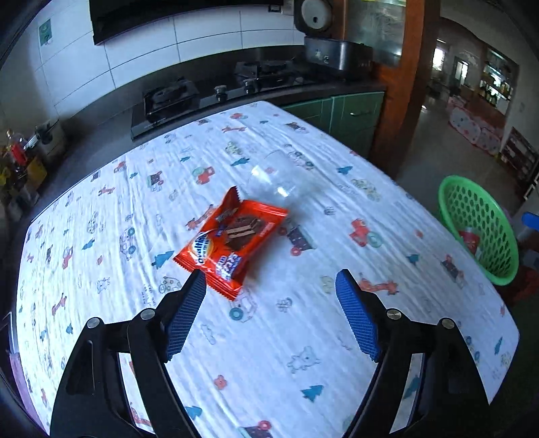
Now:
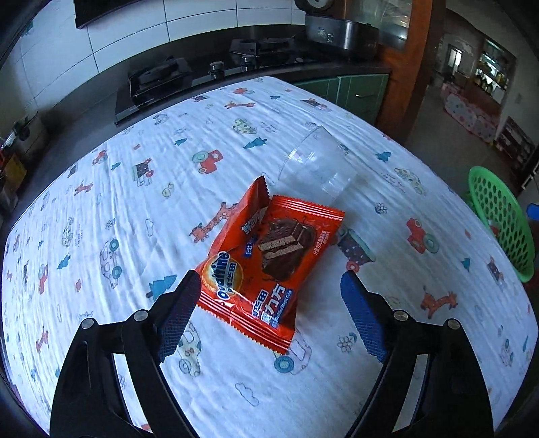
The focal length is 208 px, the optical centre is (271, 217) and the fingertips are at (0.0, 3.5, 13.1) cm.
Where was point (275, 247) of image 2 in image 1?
[236, 232]
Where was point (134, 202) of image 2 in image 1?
[148, 203]
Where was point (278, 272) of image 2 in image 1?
[235, 246]
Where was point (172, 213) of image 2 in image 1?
[175, 211]
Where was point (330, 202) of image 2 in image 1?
[286, 205]
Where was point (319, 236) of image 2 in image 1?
[266, 226]
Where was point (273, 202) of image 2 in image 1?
[243, 204]
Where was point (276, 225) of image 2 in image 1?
[240, 218]
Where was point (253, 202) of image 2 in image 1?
[226, 203]
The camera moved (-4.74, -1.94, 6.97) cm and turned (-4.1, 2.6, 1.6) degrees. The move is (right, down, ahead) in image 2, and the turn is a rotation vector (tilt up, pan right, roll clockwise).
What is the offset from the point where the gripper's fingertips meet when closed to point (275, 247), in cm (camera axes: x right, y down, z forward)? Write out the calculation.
Same point in image 1: (236, 232)
Lens distortion: small
Corrected for the turn = (236, 232) rotated by (4.1, -2.6, -1.6) degrees = (227, 218)
Shift in x = 227 - 275 = -48 px
Pixels from centre = 227 - 271 = -44 px
Depth = (focal length × move right - pixels from centre × move ahead) / shift = (208 × (-4.74) - (-44) × 6.97) / (-48) = (-985.92 - (-306.68)) / (-48) = -679.24 / (-48) = 14.2 cm
Right of the camera = (x - centre x) × depth / focal length = (275 - 271) × 14.2 / 208 = 0.3 cm
Down from the camera = (y - centre y) × depth / focal length = (247 - 217) × 14.2 / 208 = 2.0 cm
Offset = (right, down, depth) - fingertips = (0.3, 2.0, 14.2) - (0.0, 3.5, 13.1) = (0.3, -1.5, 1.1) cm
Between the fingers? maybe
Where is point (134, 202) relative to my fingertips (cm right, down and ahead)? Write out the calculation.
Same point in image 1: (148, 203)
Lens distortion: large, but it mostly cancels out here
Corrected for the turn = (148, 203) rotated by (4.1, -2.6, -1.6) degrees = (133, 191)
Shift in y = 191 - 202 = -11 px
Pixels from centre = 191 - 217 = -26 px
Depth = (focal length × move down - pixels from centre × move ahead) / shift = (208 × (-1.94) - (-26) × 6.97) / (-11) = (-403.52 - (-181.22)) / (-11) = -222.3 / (-11) = 20.2 cm
Right of the camera ≈ -15.7 cm
Down from the camera ≈ -1.7 cm
Offset = (right, down, depth) - fingertips = (-15.7, -1.7, 20.2) - (0.0, 3.5, 13.1) = (-15.7, -5.2, 7.1) cm
Between the fingers? no
